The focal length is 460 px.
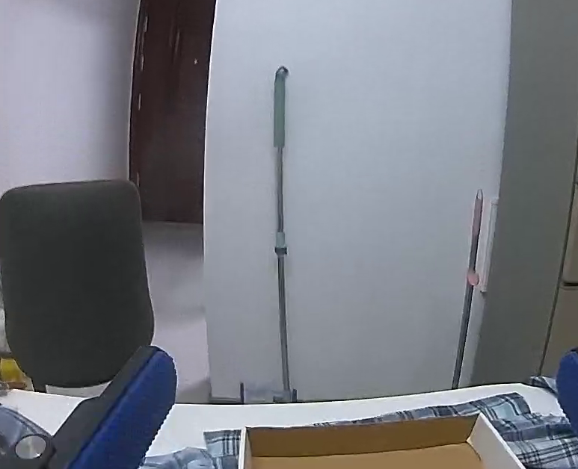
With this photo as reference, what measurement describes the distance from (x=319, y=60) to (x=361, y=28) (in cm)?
16.6

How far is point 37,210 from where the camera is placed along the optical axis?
2.906ft

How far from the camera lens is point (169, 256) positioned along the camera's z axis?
344.7 centimetres

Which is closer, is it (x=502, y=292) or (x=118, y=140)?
(x=502, y=292)

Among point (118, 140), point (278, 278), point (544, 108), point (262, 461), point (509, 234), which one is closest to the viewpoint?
point (262, 461)

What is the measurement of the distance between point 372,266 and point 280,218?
1.116ft

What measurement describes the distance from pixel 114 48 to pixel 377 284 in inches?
121.24

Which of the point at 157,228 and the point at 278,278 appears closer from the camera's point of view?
the point at 278,278

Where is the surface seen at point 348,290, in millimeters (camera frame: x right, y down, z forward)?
(192, 184, 1499)

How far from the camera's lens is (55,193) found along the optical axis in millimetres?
899

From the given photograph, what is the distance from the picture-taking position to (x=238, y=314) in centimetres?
153.0

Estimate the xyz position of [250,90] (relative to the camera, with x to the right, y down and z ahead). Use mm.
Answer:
(-124, -433, 1349)

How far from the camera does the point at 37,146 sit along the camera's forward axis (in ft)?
8.033

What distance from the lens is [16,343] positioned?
1024 mm

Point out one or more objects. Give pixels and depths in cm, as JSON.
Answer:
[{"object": "shallow cardboard box", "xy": [361, 433], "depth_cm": 41.2}]

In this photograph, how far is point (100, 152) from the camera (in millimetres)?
3417

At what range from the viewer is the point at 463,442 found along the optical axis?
0.423m

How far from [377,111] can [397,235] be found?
40.2 centimetres
